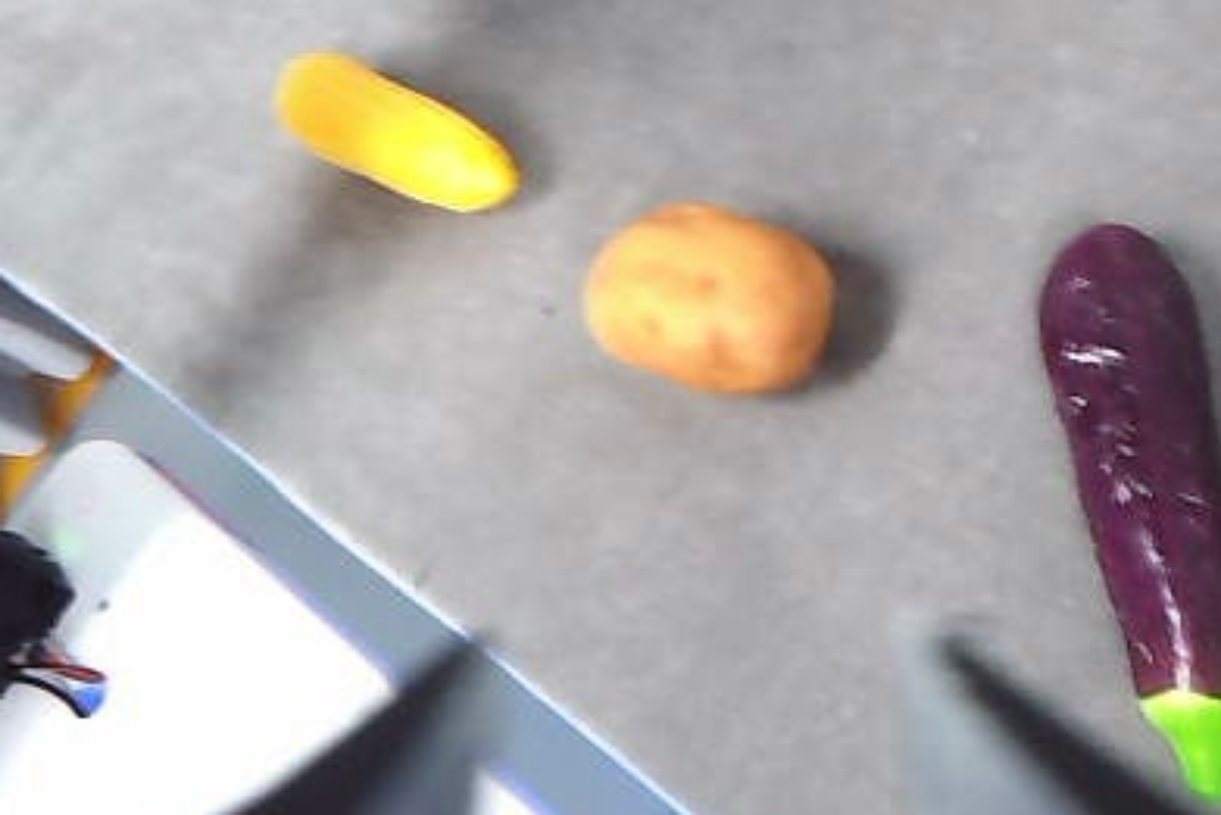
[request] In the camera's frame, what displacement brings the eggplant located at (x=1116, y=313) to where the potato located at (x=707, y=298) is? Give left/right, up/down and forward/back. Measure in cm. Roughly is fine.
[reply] 12cm to the left, 1cm up, 5cm forward
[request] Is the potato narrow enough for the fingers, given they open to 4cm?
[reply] Nope
